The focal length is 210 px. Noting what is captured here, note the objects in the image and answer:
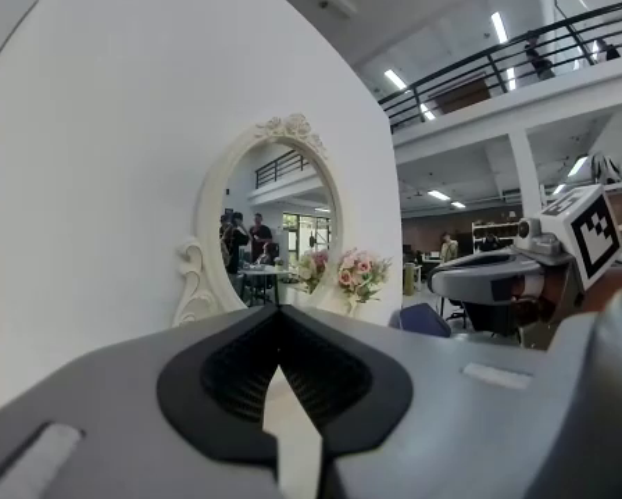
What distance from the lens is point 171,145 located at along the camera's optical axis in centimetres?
41.3

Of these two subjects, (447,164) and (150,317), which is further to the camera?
(447,164)

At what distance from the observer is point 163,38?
0.327 meters

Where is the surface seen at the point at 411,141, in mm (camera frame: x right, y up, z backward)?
(1549, 1524, -2754)

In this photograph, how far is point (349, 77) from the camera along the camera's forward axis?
0.997 meters

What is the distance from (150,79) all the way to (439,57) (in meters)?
5.400

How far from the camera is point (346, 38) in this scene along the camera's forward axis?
3020 mm

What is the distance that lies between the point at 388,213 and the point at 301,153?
0.663 m

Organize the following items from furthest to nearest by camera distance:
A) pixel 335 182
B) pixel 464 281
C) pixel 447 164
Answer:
pixel 447 164, pixel 335 182, pixel 464 281

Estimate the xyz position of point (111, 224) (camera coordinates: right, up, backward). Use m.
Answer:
(-0.446, 0.035, -0.347)

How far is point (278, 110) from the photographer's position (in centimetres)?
62.6

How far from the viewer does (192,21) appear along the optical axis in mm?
369

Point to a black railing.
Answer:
[522,66]

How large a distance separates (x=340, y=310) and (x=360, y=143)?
793 mm

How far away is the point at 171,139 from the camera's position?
1.349ft

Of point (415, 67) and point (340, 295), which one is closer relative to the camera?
point (340, 295)

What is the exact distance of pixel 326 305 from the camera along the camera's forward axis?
748 mm

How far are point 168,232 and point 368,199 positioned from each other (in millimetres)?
860
